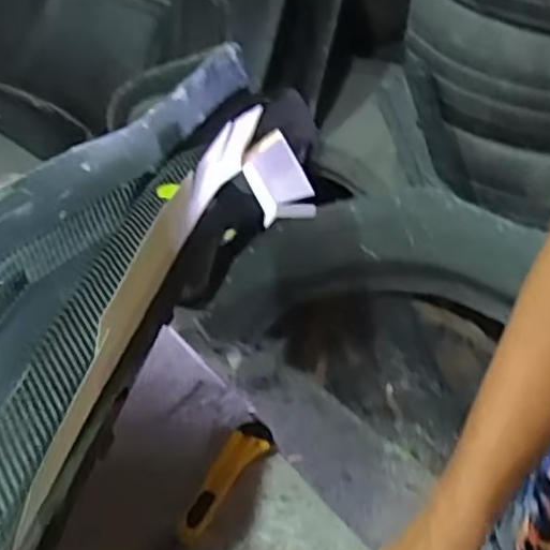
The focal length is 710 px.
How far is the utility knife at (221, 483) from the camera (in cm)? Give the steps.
Opposite edges: (269, 430), (179, 533)
True size parallel to the image plane: about 13.7 cm
Size in pixels = sqrt((269 - 179)^2 + (533 - 430)^2) = 137 px
Distance = focal length * true size / size in pixels = 710 * 13.7 / 137 = 71.0 cm
